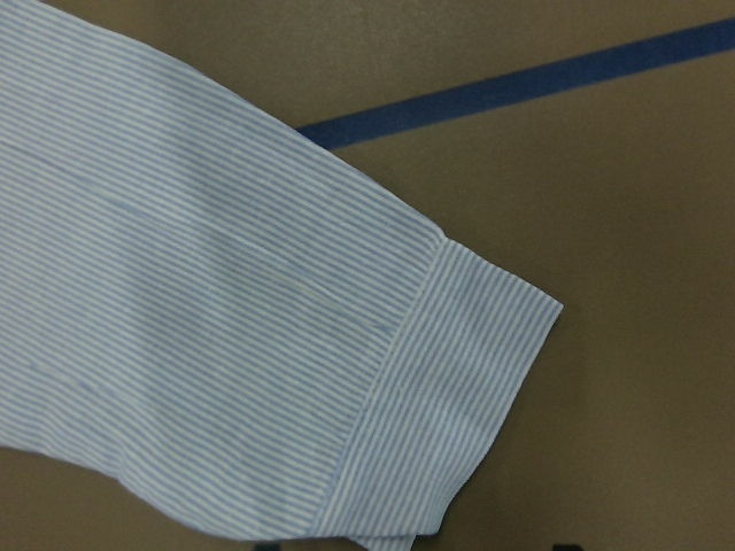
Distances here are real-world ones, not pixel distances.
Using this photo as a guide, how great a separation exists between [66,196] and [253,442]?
109mm

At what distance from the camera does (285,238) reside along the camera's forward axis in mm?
181

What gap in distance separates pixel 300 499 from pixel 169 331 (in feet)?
0.239

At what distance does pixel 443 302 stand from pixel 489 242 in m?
0.026

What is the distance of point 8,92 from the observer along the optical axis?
0.620ft

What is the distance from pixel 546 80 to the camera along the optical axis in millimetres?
175

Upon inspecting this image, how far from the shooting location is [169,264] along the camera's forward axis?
0.186 m

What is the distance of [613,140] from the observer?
17.4 cm

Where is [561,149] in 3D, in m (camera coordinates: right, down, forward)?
(0.063, -0.041, 0.176)

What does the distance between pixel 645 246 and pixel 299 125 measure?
0.402ft

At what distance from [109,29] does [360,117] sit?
9.4cm

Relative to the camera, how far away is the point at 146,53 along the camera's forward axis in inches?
7.25

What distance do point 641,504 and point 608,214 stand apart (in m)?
0.098

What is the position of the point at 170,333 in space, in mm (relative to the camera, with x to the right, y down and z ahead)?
(-69, 21, 185)

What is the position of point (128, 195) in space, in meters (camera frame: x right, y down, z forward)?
(-0.084, -0.027, 0.185)

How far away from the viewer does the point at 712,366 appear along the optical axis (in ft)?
0.572

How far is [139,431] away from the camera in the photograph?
183mm

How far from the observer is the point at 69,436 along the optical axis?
0.186m
